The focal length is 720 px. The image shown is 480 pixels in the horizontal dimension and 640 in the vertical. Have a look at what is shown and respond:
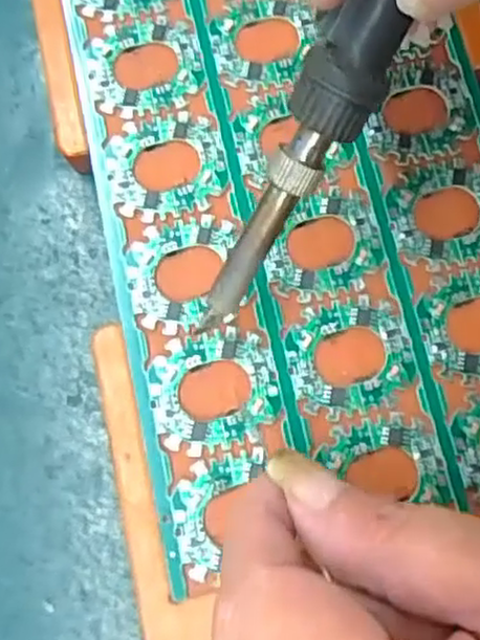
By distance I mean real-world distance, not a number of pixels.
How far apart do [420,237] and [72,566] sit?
0.449 feet

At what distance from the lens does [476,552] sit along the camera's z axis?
139mm

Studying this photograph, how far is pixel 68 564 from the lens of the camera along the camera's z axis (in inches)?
8.57

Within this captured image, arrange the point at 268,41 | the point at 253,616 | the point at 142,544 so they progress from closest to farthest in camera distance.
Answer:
the point at 253,616 → the point at 142,544 → the point at 268,41

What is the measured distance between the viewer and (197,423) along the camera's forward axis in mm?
205

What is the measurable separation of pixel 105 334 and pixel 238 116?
0.076m

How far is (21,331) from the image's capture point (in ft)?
0.748

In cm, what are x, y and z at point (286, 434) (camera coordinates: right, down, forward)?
(1.3, 3.1, 20.3)

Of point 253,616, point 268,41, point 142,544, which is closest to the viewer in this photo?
point 253,616

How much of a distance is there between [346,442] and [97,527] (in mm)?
76

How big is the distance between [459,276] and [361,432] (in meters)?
0.053

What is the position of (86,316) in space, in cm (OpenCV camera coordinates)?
(-4.7, -0.2, 22.7)

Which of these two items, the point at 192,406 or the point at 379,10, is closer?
the point at 379,10

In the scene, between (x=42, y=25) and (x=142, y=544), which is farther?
(x=42, y=25)

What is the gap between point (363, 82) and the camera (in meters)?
0.149

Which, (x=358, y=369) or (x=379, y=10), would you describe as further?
(x=358, y=369)

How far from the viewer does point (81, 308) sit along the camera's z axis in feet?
0.746

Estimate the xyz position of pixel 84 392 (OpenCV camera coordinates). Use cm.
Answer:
(-4.6, 2.1, 22.4)

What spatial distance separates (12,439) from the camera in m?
0.225

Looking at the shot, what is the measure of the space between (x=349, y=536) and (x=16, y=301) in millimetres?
131

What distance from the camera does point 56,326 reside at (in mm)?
227

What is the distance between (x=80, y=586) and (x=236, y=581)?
0.098 meters

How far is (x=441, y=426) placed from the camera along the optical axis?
0.659ft
